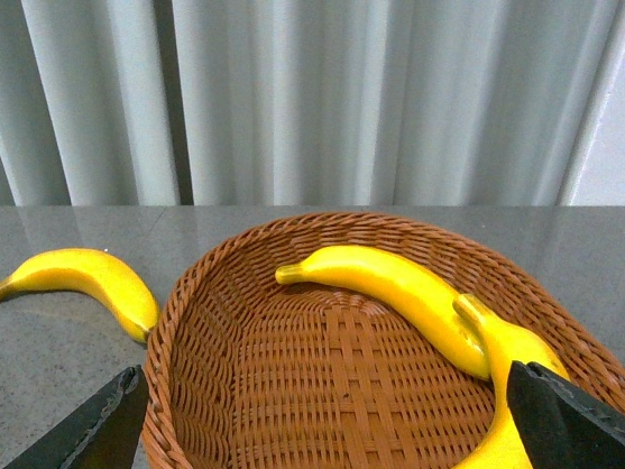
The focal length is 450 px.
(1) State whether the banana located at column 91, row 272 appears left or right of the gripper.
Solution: left
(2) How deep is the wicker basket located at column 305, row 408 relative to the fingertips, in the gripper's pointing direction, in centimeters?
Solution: 12.7
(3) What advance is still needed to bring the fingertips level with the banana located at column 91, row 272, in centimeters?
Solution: 26.7
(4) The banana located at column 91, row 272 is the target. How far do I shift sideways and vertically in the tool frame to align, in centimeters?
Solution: left 17.4, down 12.6
